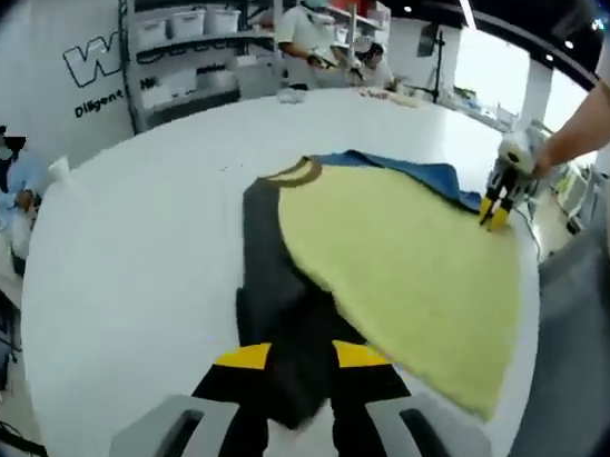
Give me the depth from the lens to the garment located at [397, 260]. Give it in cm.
27.3 centimeters
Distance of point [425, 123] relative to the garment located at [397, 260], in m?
0.882 meters
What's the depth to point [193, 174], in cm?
42.3 centimeters
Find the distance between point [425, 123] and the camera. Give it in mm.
869 millimeters
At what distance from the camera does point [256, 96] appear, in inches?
81.7 inches
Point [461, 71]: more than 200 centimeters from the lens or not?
yes
